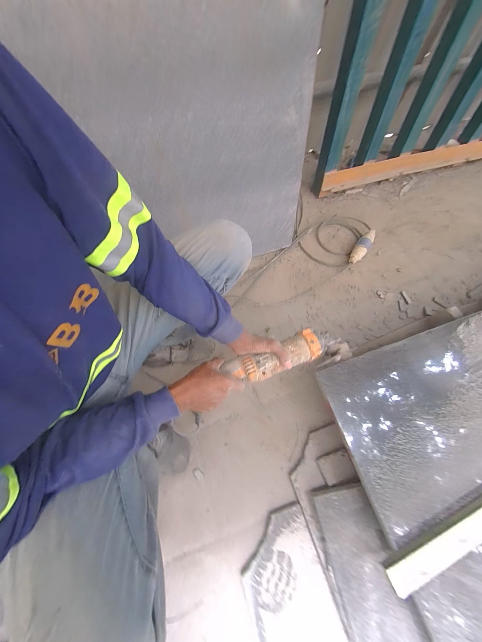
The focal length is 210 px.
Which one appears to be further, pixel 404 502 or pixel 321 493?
pixel 321 493

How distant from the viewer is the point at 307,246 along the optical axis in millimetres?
883

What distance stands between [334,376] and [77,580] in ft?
1.748

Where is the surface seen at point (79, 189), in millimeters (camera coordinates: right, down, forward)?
(-136, -111, 179)

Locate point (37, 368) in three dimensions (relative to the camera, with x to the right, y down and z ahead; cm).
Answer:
(-17.3, 4.1, 18.1)

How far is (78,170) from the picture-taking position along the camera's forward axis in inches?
6.84

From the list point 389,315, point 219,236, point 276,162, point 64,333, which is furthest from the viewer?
point 389,315

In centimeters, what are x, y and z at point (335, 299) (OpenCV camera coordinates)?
(35.3, -8.2, 79.4)

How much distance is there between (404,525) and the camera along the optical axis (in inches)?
16.39

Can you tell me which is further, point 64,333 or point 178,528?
point 178,528

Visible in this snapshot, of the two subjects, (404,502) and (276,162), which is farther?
(276,162)

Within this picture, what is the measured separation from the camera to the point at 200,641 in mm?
459

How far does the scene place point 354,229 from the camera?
91.6cm

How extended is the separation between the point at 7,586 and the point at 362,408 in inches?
24.20

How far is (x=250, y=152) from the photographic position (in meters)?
0.574

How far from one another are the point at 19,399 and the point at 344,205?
1.214 metres

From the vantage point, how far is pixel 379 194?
1.033m

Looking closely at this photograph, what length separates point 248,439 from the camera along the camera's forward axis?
0.612m

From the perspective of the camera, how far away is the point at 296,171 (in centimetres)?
64.8

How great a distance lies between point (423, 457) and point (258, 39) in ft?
3.081

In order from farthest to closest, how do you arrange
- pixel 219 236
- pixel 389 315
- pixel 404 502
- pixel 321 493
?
pixel 389 315 → pixel 321 493 → pixel 404 502 → pixel 219 236

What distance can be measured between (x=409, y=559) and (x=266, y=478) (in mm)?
301

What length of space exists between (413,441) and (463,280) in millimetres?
745
